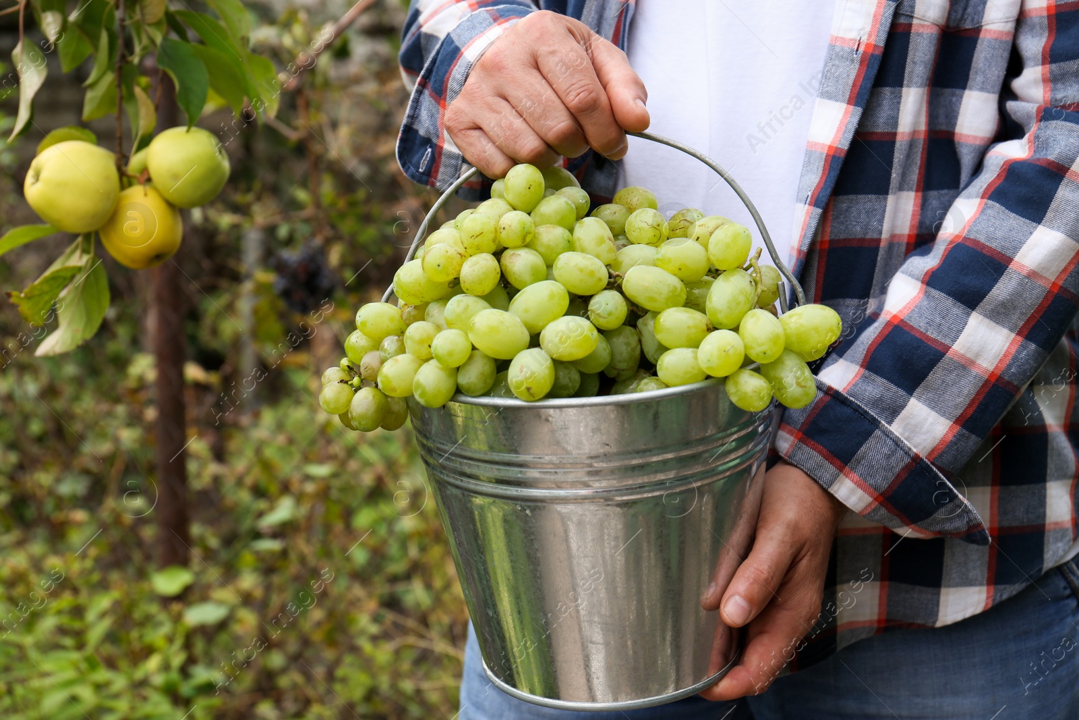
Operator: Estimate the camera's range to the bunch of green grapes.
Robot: 69.2 centimeters
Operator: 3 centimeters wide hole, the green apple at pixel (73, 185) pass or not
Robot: no
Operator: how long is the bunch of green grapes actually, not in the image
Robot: 27.9 centimeters
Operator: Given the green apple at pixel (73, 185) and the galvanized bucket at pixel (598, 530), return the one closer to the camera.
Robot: the galvanized bucket
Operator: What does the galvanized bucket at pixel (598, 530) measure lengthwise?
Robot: 34.4 centimeters
